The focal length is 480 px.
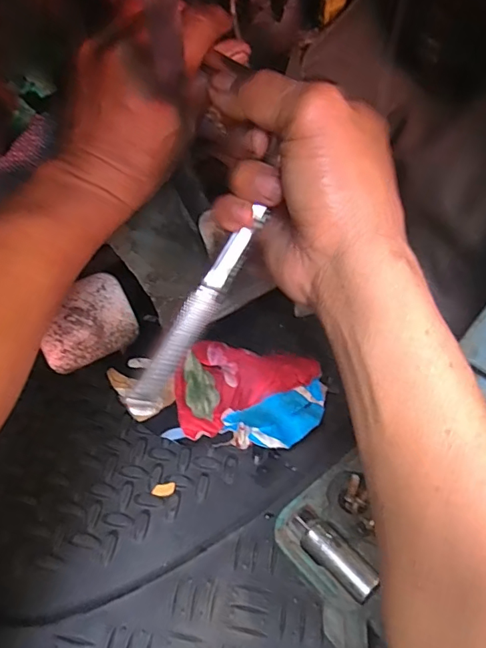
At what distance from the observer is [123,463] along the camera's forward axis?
388 millimetres

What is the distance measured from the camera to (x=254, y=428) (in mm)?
391

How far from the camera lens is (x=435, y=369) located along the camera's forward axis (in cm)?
18.4

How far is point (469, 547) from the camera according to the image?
0.554ft

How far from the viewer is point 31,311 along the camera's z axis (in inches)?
8.83

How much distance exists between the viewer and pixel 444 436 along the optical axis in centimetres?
17.9

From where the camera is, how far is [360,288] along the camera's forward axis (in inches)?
7.74

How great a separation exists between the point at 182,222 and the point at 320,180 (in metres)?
0.187

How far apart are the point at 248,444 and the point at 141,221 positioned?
7.67 inches

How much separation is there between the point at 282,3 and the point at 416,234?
250 mm

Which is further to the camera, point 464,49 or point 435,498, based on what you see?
point 464,49

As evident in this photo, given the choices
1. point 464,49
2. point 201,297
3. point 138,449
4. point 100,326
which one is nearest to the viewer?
point 201,297

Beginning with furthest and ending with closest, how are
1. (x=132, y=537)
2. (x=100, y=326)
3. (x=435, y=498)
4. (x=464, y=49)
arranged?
1. (x=464, y=49)
2. (x=132, y=537)
3. (x=100, y=326)
4. (x=435, y=498)

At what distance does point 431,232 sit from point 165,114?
31.1cm

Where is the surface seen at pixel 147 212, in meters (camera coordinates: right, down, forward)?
(-0.071, -0.082, 0.357)

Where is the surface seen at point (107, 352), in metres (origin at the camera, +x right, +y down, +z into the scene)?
(-0.084, 0.018, 0.301)

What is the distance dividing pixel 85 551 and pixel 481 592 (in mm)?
271

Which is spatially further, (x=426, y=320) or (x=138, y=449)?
(x=138, y=449)

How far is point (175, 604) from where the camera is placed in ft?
1.035

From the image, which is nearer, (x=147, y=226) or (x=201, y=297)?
(x=201, y=297)

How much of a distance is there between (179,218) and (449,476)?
26.5 centimetres

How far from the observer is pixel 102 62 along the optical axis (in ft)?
0.846

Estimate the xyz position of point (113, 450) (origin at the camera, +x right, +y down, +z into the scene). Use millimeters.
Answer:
(-106, 103, 394)
